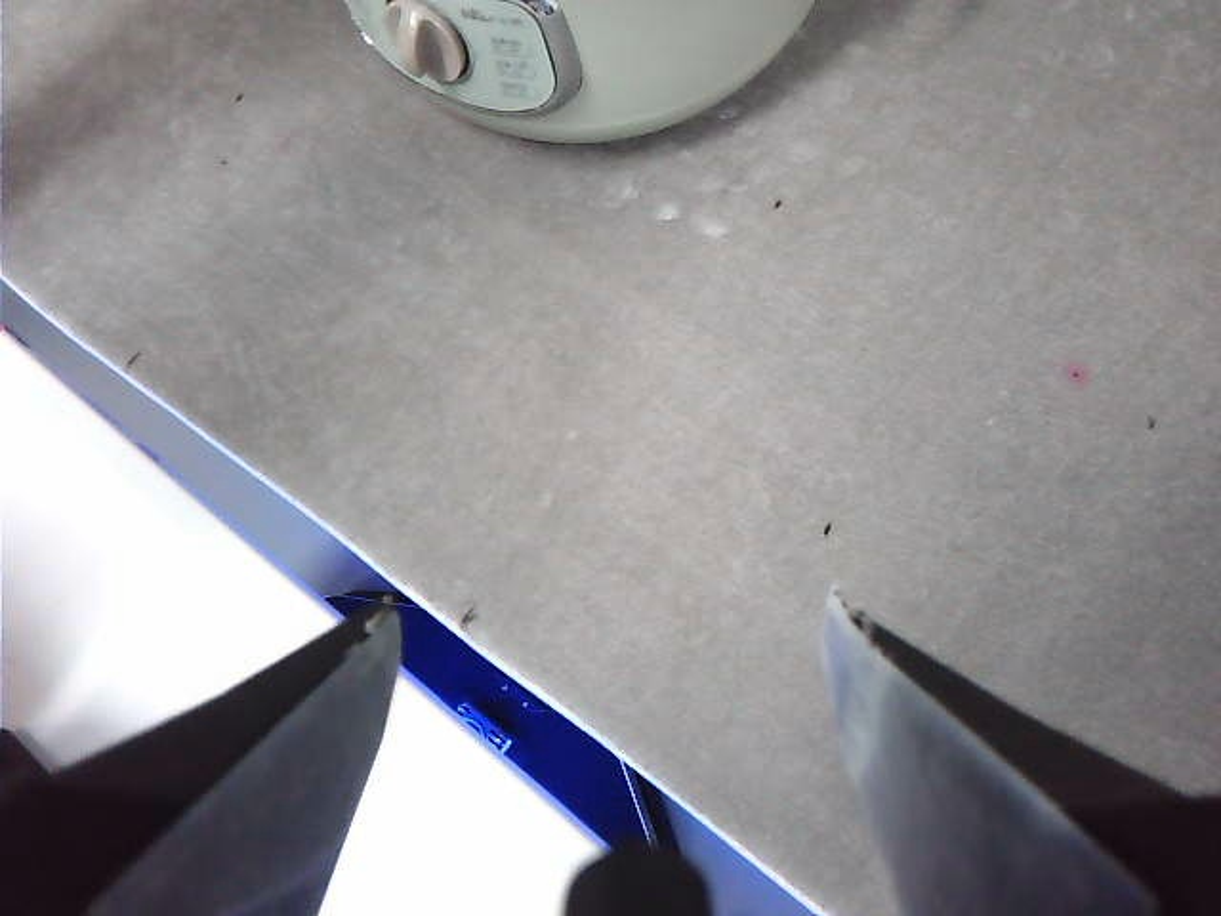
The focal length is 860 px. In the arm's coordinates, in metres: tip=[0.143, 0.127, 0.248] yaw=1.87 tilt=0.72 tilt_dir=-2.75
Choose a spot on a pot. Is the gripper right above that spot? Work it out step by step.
Pot: pixel (630, 65)
Going straight down, the gripper lands at: (660, 712)
Error right in the picture ~ -0.011 m
Error up in the picture ~ 0.262 m
Picture right, in the arm's axes = (cos(yaw), sin(yaw)) = (cos(1.87), sin(1.87)) = (-0.295, 0.956)
Picture up, in the arm's axes = (-sin(yaw), cos(yaw)) = (-0.956, -0.295)
Move = error right * picture right + error up * picture up = -0.011 * (-0.295, 0.956) + 0.262 * (-0.956, -0.295) = (-0.247, -0.088) m
Goal = tip + move = (0.143, 0.127) + (-0.247, -0.088) = (-0.104, 0.039) m
Distance to move = sqrt((-0.247)**2 + (-0.088)**2) = 0.262 m
Lined up (within 0.02 m)? 0.262 >= 0.02, so no
